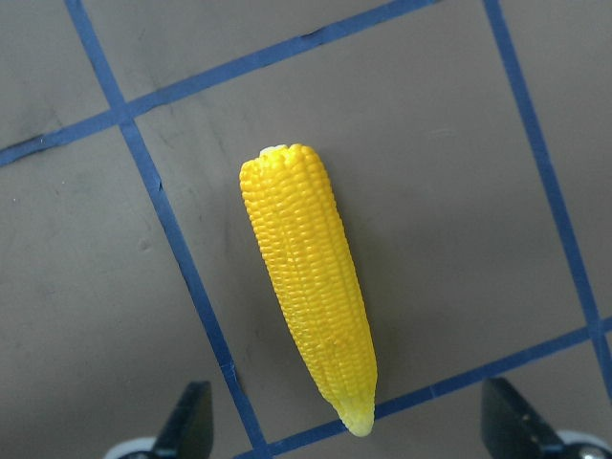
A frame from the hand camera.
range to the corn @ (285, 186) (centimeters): 23.4
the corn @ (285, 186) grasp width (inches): 1.8
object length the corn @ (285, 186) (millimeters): 181
